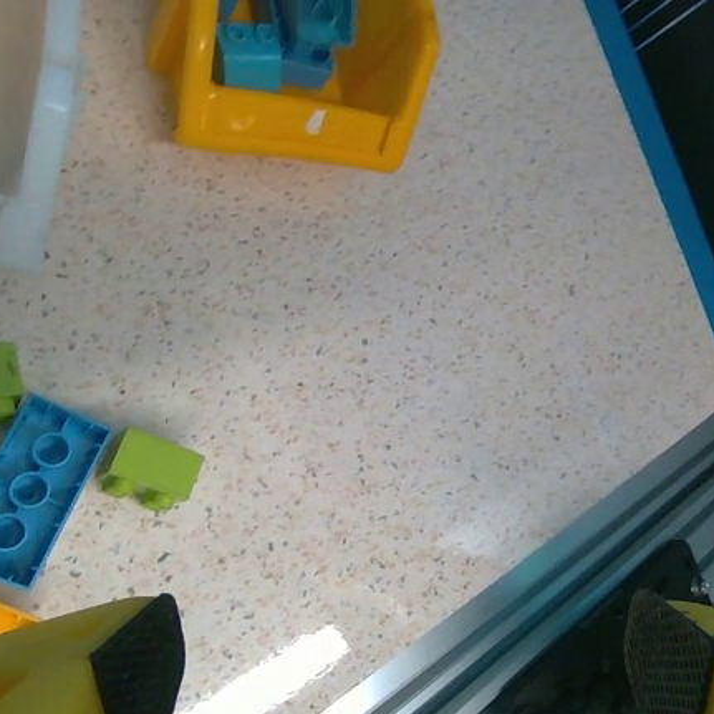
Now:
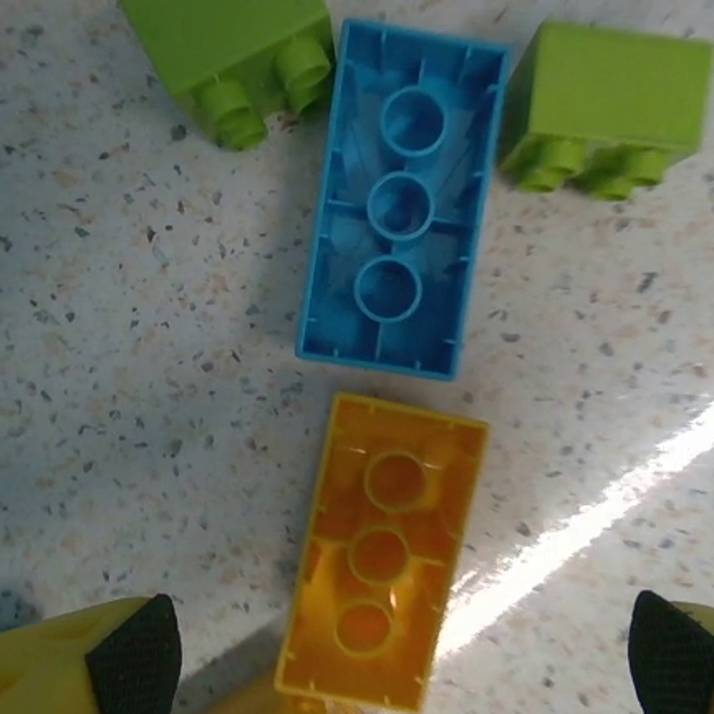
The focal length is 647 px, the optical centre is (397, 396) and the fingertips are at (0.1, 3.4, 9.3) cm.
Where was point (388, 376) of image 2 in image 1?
out of view
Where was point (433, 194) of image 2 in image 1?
[50, 487]
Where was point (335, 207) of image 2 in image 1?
out of view
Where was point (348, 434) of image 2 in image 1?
out of view
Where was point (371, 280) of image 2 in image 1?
out of view
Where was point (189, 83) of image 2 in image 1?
out of view
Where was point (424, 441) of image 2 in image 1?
out of view
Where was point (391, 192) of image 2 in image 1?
[27, 481]
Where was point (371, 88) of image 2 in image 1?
[34, 427]
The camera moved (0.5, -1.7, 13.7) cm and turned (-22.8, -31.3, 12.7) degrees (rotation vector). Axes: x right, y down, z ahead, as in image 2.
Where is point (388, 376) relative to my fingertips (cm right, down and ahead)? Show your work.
Match in image 1: out of view, so can't triangulate
Estimated depth ≈ 14.9 cm
Right of the camera = (x - centre x) * depth / focal length = (388 - 397) * 14.9 / 647 = -0.2 cm
Down from the camera = (y - centre y) * depth / focal length = (376 - 396) * 14.9 / 647 = -0.5 cm
From the fingertips = (right, down, depth) - fingertips = (-0.2, -0.5, 14.9) - (0.1, 3.4, 9.3) = (-0.3, -3.9, 5.6) cm
Is that point where the fingertips would close? no
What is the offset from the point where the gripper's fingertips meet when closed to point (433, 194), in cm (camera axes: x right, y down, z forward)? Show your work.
Match in image 1: (50, 487)
Lens distortion: too large to triangulate
Estimated depth ≈ 12.2 cm
Right of the camera = (x - centre x) * depth / focal length = (433 - 397) * 12.2 / 647 = 0.7 cm
Down from the camera = (y - centre y) * depth / focal length = (194 - 396) * 12.2 / 647 = -3.8 cm
From the fingertips = (right, down, depth) - fingertips = (0.7, -3.8, 12.2) - (0.1, 3.4, 9.3) = (0.6, -7.2, 2.9) cm
Is that point where the fingertips would close? no
